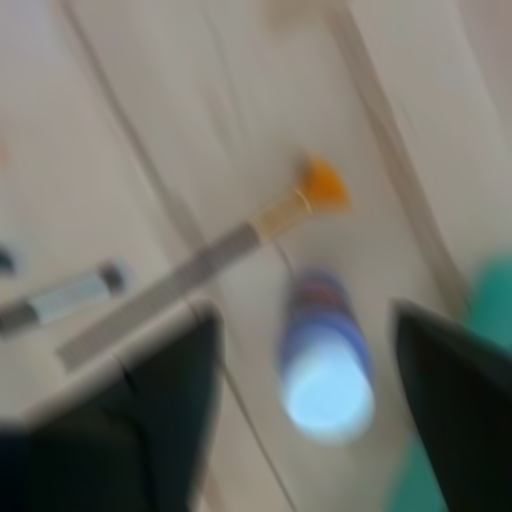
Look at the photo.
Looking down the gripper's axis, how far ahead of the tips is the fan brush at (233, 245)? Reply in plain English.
For the fingertips to be even with the fan brush at (233, 245), the arm must advance 4.8 inches.

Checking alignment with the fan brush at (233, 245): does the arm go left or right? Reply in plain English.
To line up with the fan brush at (233, 245), the gripper must shift left.

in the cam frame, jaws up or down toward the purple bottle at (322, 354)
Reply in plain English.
Going by the hand-eye camera, the hand must shift toward the purple bottle at (322, 354) down.

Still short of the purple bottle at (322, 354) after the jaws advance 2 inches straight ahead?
nope

